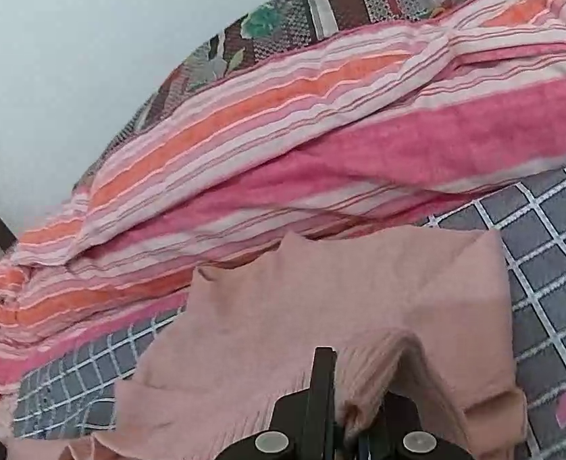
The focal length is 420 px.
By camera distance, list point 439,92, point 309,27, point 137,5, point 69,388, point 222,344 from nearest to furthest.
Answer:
point 439,92, point 222,344, point 309,27, point 69,388, point 137,5

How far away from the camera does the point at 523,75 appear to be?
301 mm

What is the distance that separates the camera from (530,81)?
29.8cm

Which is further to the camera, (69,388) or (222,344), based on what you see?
(69,388)

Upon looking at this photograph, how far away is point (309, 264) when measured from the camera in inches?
15.47

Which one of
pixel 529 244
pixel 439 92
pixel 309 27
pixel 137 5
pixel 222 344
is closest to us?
pixel 529 244

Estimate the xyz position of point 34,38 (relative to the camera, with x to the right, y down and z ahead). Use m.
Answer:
(-0.596, -0.444, 0.771)

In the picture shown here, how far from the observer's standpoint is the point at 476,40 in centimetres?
32.1

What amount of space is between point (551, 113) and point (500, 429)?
0.267 metres

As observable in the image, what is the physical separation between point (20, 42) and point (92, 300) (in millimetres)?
674

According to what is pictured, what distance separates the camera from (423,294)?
299 mm

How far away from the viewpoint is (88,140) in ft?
3.021

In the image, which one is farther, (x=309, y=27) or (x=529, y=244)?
(x=309, y=27)

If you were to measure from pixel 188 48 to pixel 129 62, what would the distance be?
149 millimetres

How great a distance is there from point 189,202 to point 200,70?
0.668 ft

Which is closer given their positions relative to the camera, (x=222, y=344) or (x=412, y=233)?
(x=412, y=233)

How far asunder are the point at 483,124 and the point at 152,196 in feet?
1.223

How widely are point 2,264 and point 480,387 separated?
1009 mm

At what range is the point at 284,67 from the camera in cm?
45.6

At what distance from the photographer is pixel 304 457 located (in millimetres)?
75

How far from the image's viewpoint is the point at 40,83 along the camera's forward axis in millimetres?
845

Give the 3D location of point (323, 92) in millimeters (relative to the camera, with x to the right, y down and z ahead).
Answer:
(38, -138, 402)

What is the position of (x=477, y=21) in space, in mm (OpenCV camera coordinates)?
(180, -207, 336)
